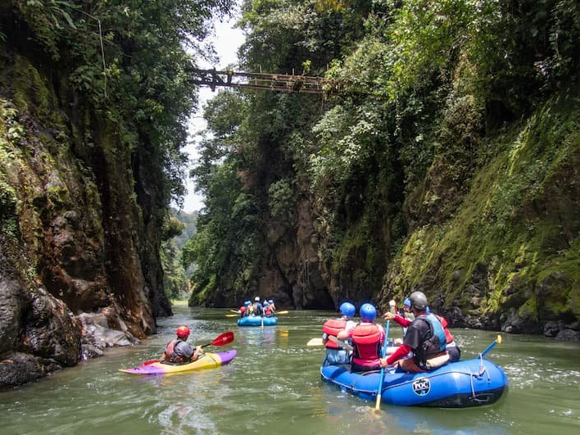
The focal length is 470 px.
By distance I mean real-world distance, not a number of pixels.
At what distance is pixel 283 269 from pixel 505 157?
66.4 feet

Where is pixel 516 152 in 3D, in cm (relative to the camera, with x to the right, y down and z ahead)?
(580, -166, 1193)

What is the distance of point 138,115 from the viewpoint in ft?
50.5

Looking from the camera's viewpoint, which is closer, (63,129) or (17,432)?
(17,432)

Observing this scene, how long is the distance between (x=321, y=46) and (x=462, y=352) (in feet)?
69.4

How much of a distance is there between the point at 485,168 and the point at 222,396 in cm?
1075

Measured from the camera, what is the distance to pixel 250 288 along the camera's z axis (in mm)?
32903

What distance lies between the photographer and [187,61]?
19169 millimetres

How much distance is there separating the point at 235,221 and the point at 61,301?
26.0 metres

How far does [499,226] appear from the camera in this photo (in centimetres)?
1121

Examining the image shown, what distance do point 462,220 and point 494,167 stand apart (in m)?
1.72

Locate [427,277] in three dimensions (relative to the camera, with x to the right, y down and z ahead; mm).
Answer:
(4039, 1760, 13711)

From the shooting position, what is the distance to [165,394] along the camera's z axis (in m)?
6.39

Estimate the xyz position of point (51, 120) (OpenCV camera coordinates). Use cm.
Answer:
(-535, -218, 1056)

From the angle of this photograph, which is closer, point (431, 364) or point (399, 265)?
point (431, 364)

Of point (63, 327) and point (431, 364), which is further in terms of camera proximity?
point (63, 327)

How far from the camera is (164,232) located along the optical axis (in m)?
27.7

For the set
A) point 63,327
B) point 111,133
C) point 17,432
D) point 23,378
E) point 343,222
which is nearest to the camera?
point 17,432

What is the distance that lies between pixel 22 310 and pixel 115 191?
605 cm

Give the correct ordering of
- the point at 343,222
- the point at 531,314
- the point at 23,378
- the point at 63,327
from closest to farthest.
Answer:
1. the point at 23,378
2. the point at 63,327
3. the point at 531,314
4. the point at 343,222

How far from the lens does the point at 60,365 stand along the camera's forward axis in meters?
7.58

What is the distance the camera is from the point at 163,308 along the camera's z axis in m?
26.9

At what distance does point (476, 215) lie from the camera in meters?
12.7
